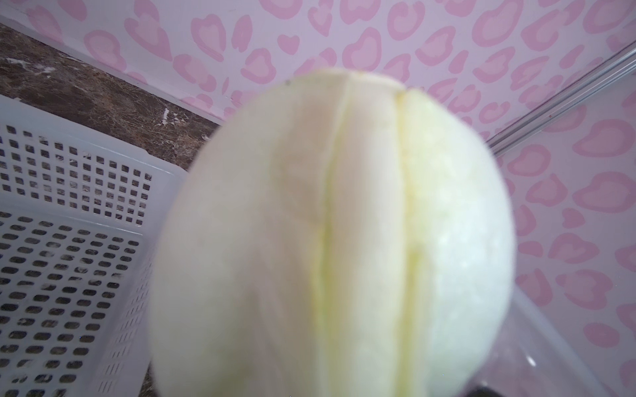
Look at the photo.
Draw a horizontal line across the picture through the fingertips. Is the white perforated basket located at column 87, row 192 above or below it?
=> In the picture, the white perforated basket located at column 87, row 192 is above the fingertips.
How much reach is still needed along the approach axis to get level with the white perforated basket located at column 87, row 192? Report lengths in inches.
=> 6.3 in more.
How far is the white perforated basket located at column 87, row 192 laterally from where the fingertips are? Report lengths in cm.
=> Just about 23.7 cm to the left.
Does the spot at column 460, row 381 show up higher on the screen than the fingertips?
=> No.
